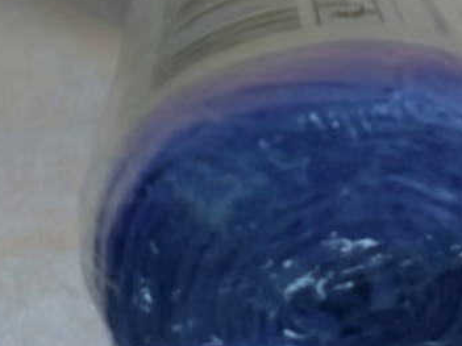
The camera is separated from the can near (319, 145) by 8 centimeters.
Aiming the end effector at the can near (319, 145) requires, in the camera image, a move up.
